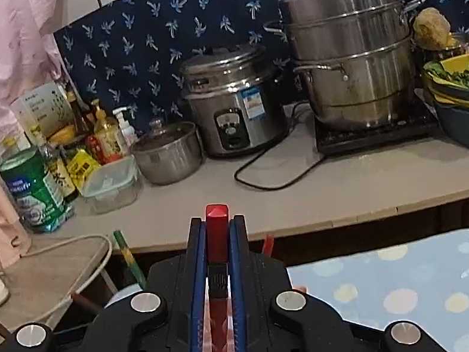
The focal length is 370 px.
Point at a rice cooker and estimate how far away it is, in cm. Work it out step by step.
Location: (235, 102)
Edges: (190, 112), (274, 91)
Size in pixels = sqrt((274 - 190)^2 + (112 - 91)^2) = 87 px
True size: about 22.2 cm
Depth = focal length * true size / size in pixels = 370 * 22.2 / 87 = 94.4 cm
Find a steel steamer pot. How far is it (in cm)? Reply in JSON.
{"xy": [348, 49], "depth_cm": 69.6}
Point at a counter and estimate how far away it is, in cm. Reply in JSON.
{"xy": [396, 180], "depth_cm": 64.2}
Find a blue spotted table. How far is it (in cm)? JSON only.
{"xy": [456, 305], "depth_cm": 37.2}
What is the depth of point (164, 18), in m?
1.133
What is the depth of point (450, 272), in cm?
42.5
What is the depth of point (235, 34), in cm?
110.6
